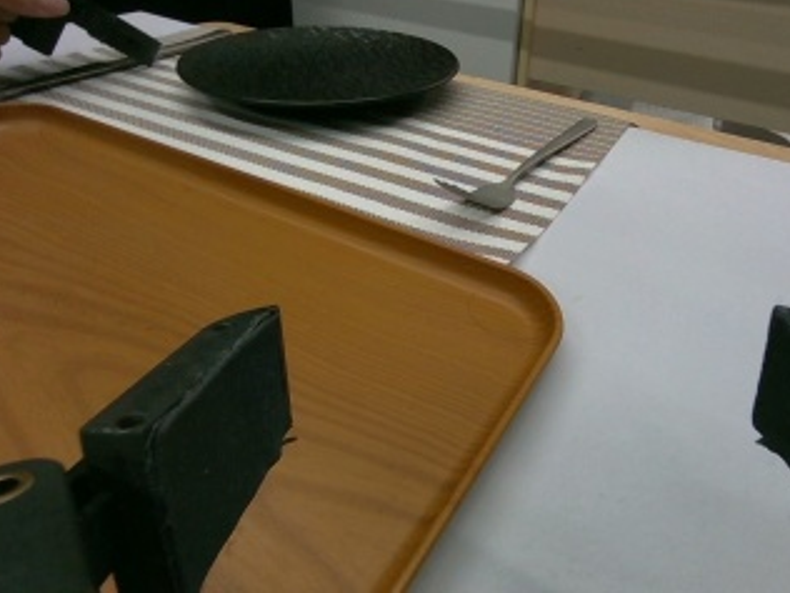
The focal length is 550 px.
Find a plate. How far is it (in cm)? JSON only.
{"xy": [308, 66], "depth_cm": 44.0}
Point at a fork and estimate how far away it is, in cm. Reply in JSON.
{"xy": [493, 196], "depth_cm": 29.9}
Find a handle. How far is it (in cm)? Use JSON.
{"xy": [581, 128], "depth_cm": 38.7}
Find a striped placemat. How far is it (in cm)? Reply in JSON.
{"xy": [363, 158], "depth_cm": 32.9}
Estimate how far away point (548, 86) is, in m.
1.486
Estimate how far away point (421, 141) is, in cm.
35.7
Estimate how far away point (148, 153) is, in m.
0.304
